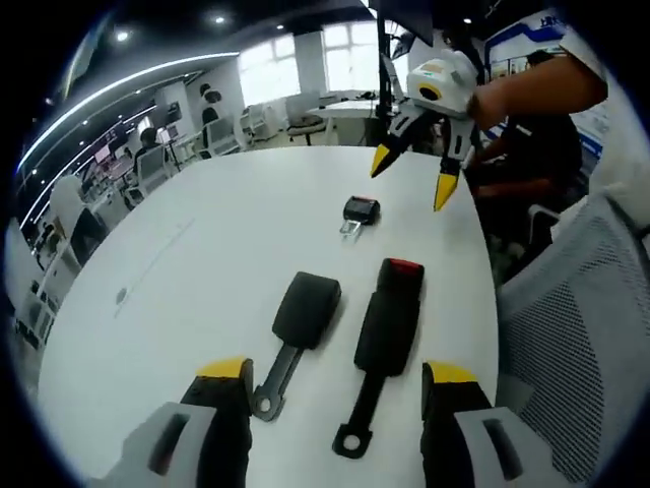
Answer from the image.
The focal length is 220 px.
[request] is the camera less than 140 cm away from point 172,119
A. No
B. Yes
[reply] A
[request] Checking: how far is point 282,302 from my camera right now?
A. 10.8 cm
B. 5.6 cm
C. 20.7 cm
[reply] C
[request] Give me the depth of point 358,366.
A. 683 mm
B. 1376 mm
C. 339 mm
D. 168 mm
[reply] D
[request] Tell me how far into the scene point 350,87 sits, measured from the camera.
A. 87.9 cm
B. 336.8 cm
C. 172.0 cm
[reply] B
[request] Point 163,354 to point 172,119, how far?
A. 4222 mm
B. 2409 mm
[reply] A
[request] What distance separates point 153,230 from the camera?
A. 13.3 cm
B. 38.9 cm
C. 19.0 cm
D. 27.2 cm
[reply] B
